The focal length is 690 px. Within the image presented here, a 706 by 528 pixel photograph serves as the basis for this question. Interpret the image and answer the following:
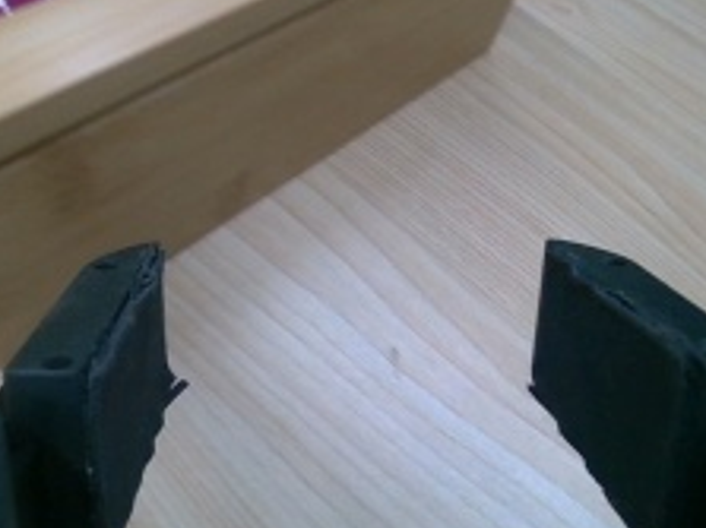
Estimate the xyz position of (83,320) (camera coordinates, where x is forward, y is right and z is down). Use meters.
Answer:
(0.075, -0.030, 0.006)

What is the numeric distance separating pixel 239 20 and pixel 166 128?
0.031 meters

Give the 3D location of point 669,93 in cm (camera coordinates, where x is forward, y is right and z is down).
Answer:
(30.7, 13.6, -7.4)

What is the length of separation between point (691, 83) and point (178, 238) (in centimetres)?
24.0

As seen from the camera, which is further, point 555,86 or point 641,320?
point 555,86

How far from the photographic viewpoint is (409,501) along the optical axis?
0.623 feet

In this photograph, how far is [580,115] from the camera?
0.943 ft

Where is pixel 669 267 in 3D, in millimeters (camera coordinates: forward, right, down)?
(254, 111, 1)

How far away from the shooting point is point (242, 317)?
0.206m

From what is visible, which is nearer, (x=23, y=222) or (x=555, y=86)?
(x=23, y=222)

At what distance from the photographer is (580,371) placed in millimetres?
93

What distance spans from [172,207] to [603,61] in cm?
21.3

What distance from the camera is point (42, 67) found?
0.413ft

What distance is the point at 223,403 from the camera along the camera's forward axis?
0.192 meters

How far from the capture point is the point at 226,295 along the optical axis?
8.23 inches

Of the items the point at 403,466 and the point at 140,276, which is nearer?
the point at 140,276

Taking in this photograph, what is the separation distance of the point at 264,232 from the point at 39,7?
0.348 ft

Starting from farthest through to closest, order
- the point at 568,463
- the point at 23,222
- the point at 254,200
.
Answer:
1. the point at 254,200
2. the point at 568,463
3. the point at 23,222

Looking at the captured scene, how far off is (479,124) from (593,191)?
49 millimetres

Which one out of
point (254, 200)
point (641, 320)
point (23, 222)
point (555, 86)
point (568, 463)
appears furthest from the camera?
point (555, 86)

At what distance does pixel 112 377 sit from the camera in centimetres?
7.2

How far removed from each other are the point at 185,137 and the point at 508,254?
0.122 m

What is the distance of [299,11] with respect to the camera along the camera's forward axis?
0.548 feet
